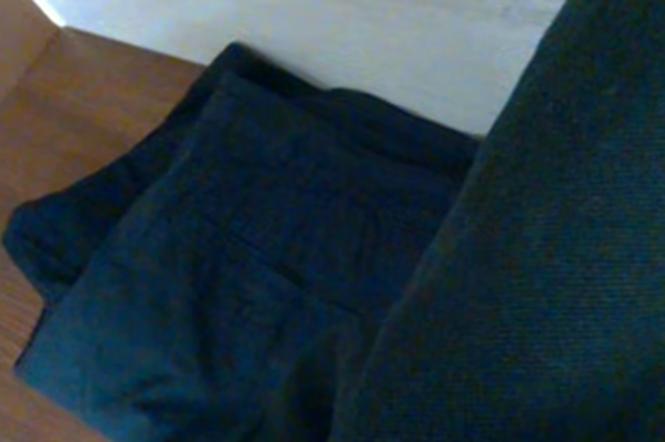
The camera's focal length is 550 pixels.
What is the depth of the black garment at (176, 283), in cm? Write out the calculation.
True size ≈ 28.7 cm
Edge pixels: (51, 397), (379, 101)
Apparent size = √((379 − 51)² + (397 − 101)²) = 442 px
Distance = focal length × true size ÷ apparent size = 550 × 28.7 ÷ 442 = 35.7 cm
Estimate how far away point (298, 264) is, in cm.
34.4
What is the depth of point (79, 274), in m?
0.35
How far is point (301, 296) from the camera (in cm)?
33.4
